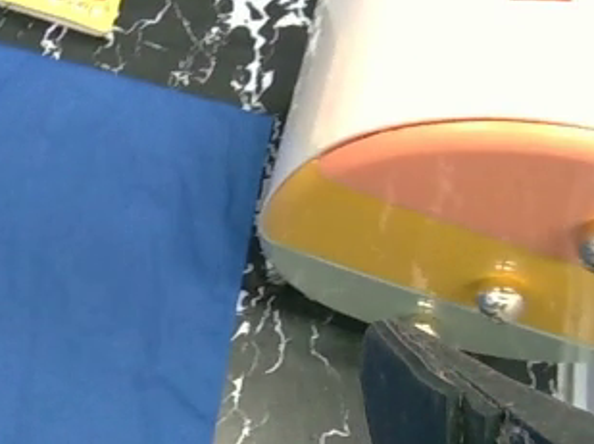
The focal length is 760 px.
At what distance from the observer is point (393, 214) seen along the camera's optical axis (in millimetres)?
333

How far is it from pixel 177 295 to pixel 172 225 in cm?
4.4

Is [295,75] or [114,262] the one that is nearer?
[114,262]

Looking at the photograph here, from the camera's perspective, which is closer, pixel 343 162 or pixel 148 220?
pixel 343 162

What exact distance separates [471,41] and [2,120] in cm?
29.6

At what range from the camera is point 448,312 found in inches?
16.66

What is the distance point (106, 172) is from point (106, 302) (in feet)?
0.28

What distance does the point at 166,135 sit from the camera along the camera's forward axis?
48.5cm

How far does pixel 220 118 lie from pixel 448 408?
16.17 inches

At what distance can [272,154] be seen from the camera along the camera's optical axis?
0.51m

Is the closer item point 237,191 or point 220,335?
point 220,335

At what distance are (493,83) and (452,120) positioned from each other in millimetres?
18

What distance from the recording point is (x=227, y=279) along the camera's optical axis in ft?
1.53

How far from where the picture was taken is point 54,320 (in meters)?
0.42

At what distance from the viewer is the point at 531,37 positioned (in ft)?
0.93

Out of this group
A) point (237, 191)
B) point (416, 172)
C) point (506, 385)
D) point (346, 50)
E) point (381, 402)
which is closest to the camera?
point (506, 385)

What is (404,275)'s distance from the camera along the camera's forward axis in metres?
0.39

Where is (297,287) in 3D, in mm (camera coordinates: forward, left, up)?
(438, 1, -37)

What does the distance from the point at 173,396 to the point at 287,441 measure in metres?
0.07

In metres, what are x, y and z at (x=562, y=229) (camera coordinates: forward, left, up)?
(0.318, -0.103, -0.003)

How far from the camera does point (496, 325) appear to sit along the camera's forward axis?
16.81 inches

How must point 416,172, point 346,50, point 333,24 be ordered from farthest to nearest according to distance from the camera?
point 333,24, point 346,50, point 416,172

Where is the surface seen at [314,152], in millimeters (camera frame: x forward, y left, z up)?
(318, -6, 28)
